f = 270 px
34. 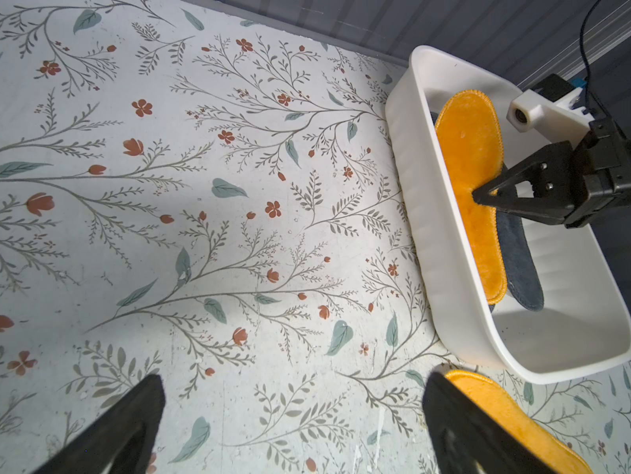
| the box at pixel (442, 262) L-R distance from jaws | 14.6 centimetres to the right |
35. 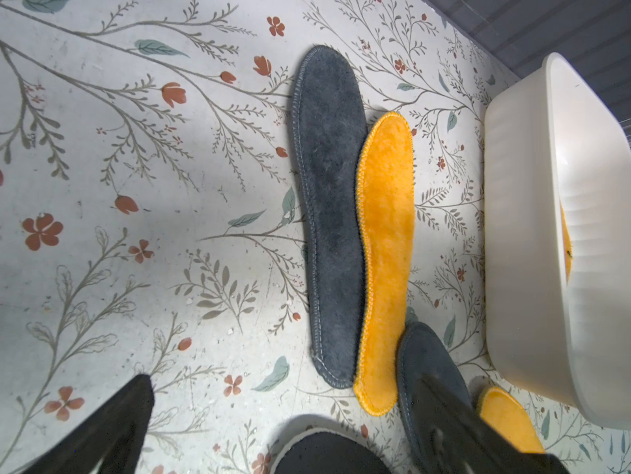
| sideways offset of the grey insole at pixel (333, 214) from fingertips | 4.0 centimetres to the right |
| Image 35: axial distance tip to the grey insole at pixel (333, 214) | 12.8 centimetres |
